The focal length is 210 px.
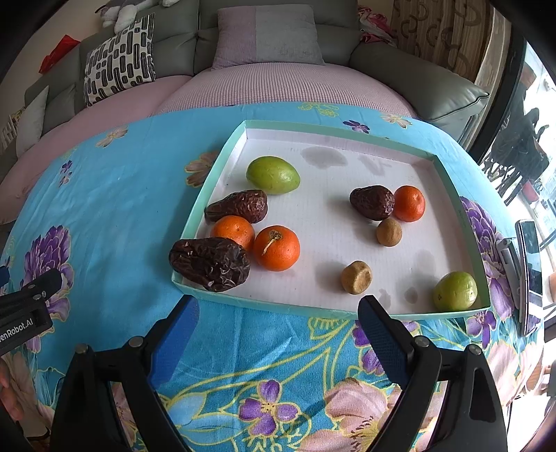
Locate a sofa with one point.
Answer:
(399, 66)

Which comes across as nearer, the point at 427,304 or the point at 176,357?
the point at 176,357

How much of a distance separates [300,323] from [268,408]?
7.2 cm

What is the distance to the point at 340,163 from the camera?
0.836 feet

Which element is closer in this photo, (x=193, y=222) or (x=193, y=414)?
(x=193, y=414)

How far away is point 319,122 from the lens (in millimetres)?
316

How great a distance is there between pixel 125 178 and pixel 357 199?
311mm

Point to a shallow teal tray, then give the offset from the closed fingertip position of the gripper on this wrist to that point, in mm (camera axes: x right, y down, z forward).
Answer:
(215, 167), offset (-65, -113, 80)

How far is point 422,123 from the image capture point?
1.230 ft

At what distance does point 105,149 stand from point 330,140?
1.386 ft

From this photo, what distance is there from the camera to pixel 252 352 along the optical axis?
0.460ft

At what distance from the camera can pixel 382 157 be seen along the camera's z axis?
0.882 feet

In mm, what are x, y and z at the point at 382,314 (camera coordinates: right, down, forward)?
(49, 35, 86)

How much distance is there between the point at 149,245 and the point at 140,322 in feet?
0.256

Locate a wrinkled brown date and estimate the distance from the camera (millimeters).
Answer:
(210, 262), 130 millimeters

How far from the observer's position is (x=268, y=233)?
16.1cm

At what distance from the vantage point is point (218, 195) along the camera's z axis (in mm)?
216

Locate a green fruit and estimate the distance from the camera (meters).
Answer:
(273, 174), 0.194 meters

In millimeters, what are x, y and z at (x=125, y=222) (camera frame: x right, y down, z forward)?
(-176, -19, 203)

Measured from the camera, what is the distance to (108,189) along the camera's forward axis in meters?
0.238
